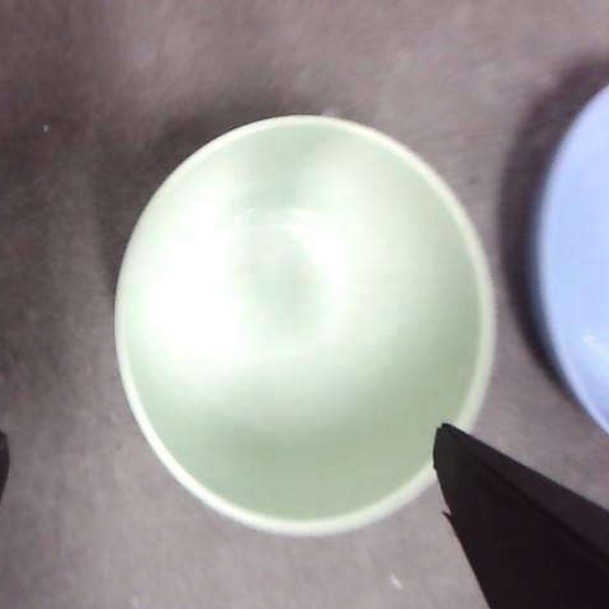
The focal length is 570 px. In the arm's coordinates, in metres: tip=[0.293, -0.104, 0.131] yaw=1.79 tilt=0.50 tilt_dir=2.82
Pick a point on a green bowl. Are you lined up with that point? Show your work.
Green bowl: pixel (306, 297)
Going straight down, the gripper lands at: (169, 407)
Offset right in the picture ~ 0.068 m
Offset up in the picture ~ 0.041 m
Picture right, in the arm's axes = (cos(yaw), sin(yaw)) = (cos(1.79), sin(1.79)) = (-0.217, 0.976)
Picture up, in the arm's axes = (-sin(yaw), cos(yaw)) = (-0.976, -0.217)
Move = offset right * picture right + offset up * picture up = 0.068 * (-0.217, 0.976) + 0.041 * (-0.976, -0.217) = (-0.055, 0.057) m
New position = tip + move = (0.293, -0.104) + (-0.055, 0.057) = (0.238, -0.047) m
Distance to move = sqrt((-0.055)**2 + 0.057**2) = 0.079 m
Lined up (within 0.02 m)? 0.079 >= 0.02, so no
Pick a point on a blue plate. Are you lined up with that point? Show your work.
Blue plate: pixel (579, 212)
Going straight down, the gripper lands at: (169, 407)
Offset right in the picture ~ 0.209 m
Offset up in the picture ~ 0.084 m
Picture right, in the arm's axes = (cos(yaw), sin(yaw)) = (cos(1.79), sin(1.79)) = (-0.217, 0.976)
Picture up, in the arm's axes = (-sin(yaw), cos(yaw)) = (-0.976, -0.217)
Move = offset right * picture right + offset up * picture up = 0.209 * (-0.217, 0.976) + 0.084 * (-0.976, -0.217) = (-0.127, 0.186) m
New position = tip + move = (0.293, -0.104) + (-0.127, 0.186) = (0.166, 0.082) m
Distance to move = sqrt((-0.127)**2 + 0.186**2) = 0.225 m
Lined up (within 0.02 m)? 0.225 >= 0.02, so no
